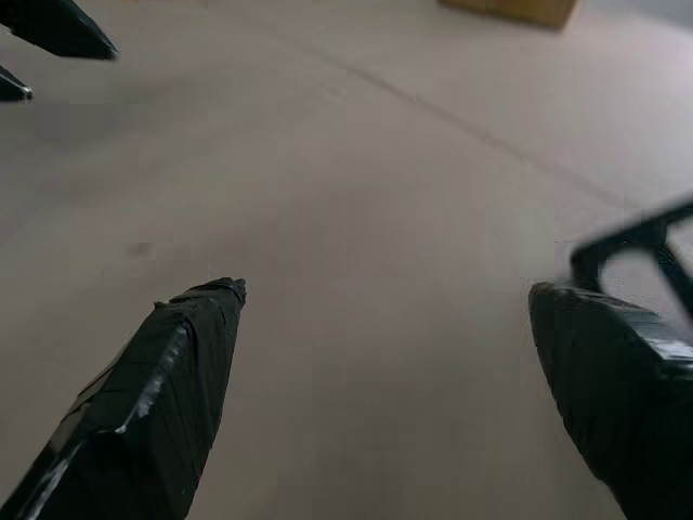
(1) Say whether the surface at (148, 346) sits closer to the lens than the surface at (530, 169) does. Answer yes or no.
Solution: yes
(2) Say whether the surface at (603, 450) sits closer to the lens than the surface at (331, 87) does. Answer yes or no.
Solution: yes
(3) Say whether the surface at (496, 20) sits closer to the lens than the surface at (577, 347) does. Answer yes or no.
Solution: no
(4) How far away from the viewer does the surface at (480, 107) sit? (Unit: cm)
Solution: Roughly 30.9 cm.
